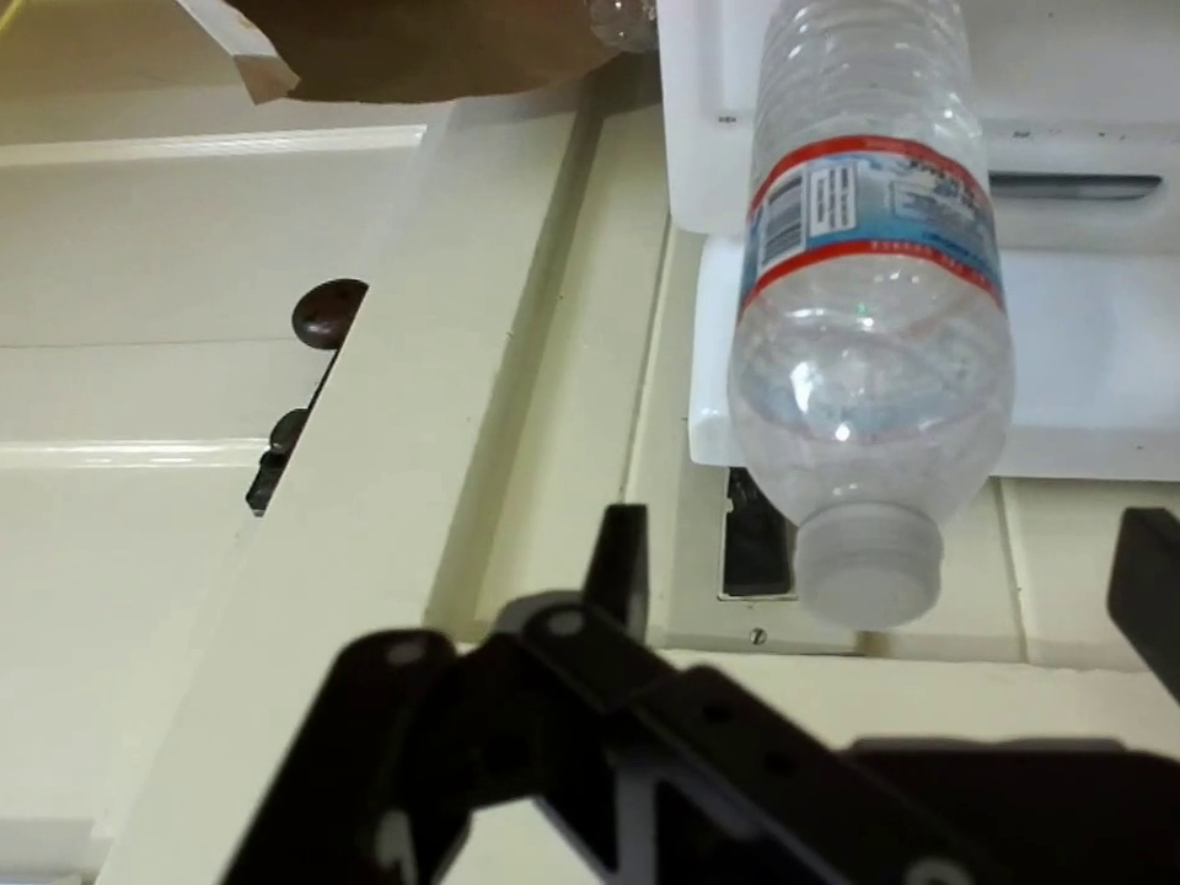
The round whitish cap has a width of 29 mm.
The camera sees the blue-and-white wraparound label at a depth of 187 mm.
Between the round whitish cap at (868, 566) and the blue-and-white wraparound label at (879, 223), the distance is 71 mm.
